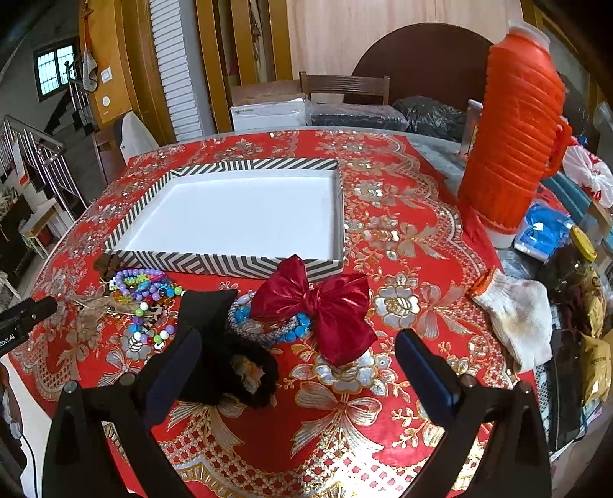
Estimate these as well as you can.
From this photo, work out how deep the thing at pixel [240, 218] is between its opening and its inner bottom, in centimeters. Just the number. 3.4
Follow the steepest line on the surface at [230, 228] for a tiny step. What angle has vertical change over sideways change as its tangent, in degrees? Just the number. 1
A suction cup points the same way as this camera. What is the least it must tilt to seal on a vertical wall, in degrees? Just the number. 45
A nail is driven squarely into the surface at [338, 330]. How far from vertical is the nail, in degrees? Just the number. 10
